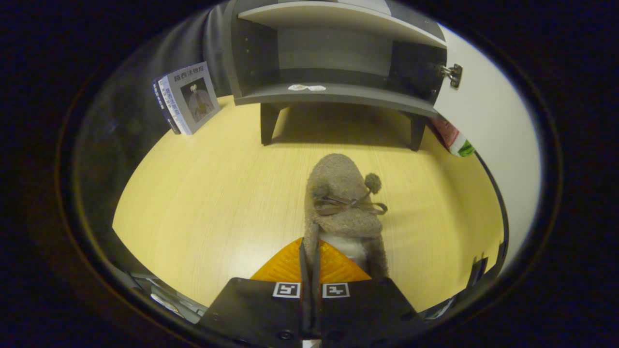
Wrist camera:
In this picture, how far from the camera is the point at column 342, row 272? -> The depth is 8.5 cm.
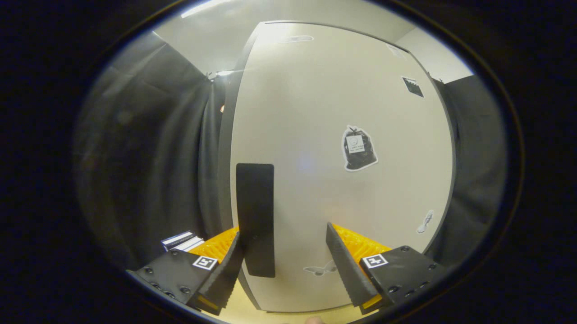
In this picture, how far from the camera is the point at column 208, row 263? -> The depth is 6.6 cm.
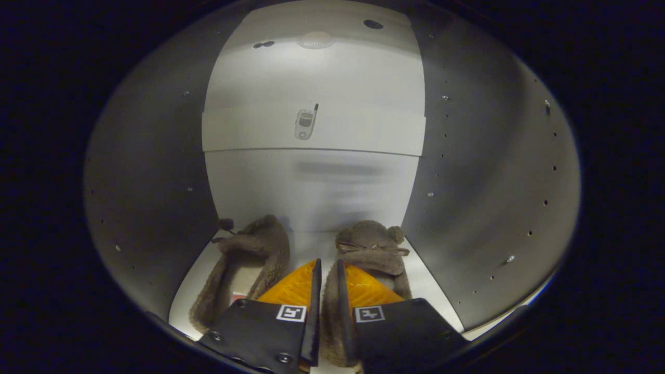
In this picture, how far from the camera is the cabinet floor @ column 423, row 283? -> The depth is 18.0 cm.
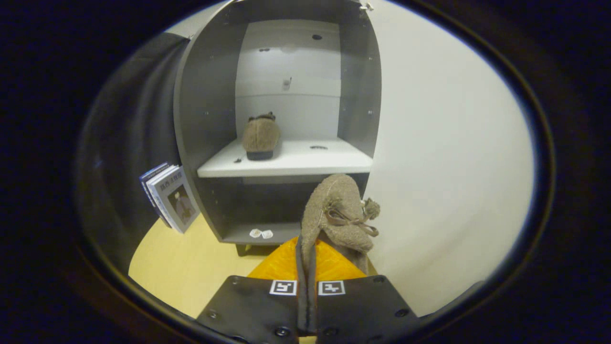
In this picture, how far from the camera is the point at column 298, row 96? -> The depth is 41.5 cm.
